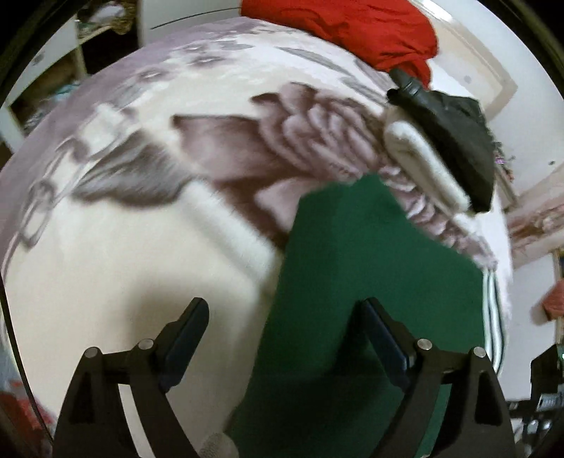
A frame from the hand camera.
**Question:** how far apart pixel (x=154, y=201) and pixel (x=402, y=365)
a. 22.4cm
b. 10.9cm
c. 45.8cm
**Answer:** a

**Question:** camera to pixel (x=205, y=370) distance pls
a. 67.7cm
b. 31.4cm
c. 14.6cm
**Answer:** c

**Question:** Tell me the distance from the viewpoint to pixel (x=239, y=230).
a. 17.9cm
b. 35.5cm
c. 25.2cm
d. 50.1cm
**Answer:** a

**Question:** Please tell me the depth of pixel (x=414, y=360) as seen from the camera.
a. 6.1cm
b. 3.8cm
**Answer:** a

**Question:** Check: pixel (x=178, y=198) nearer than 30cm to camera?
a. No
b. Yes
**Answer:** b

**Question:** Pixel (x=154, y=201) is how far from the camera?
a. 18.1cm
b. 34.7cm
c. 9.5cm
**Answer:** a

